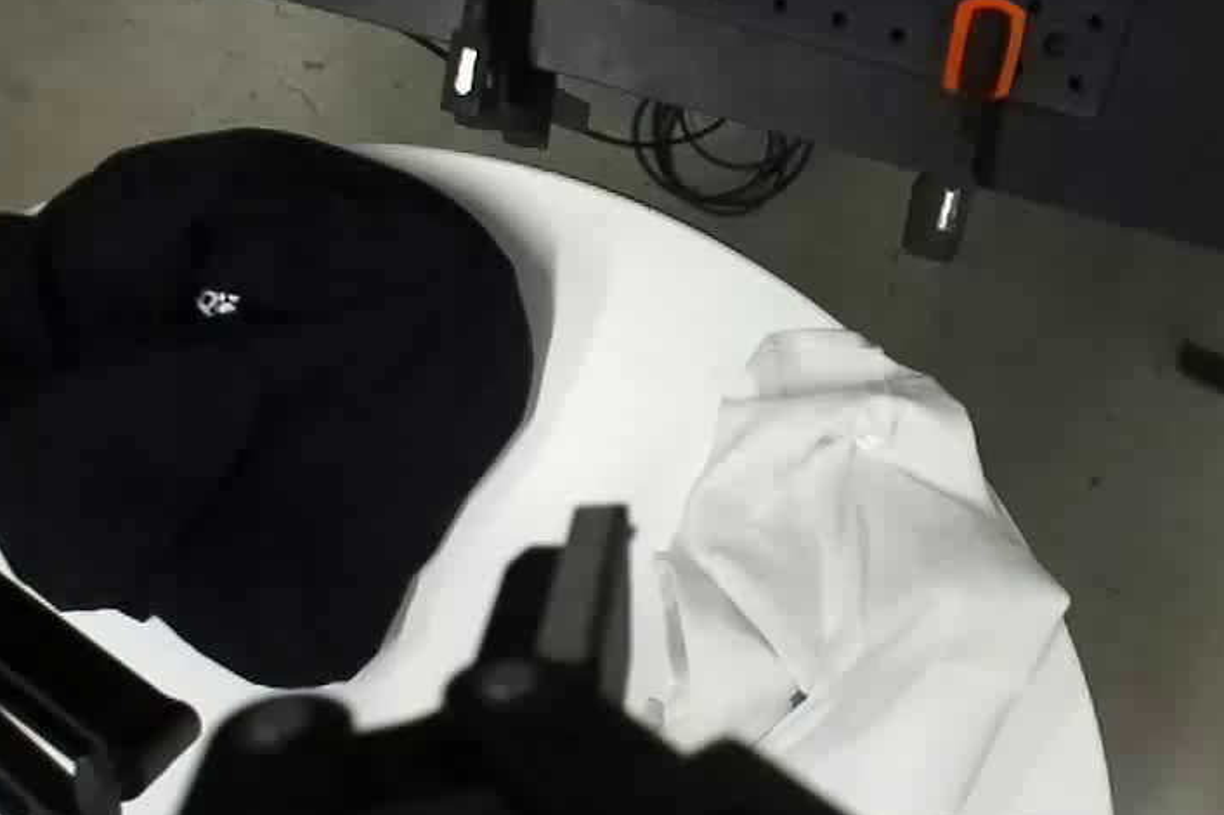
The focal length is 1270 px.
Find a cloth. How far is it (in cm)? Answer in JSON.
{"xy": [865, 604], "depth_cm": 63.3}
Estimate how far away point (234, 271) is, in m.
0.65
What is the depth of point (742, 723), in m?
0.64
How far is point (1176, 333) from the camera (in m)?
1.40
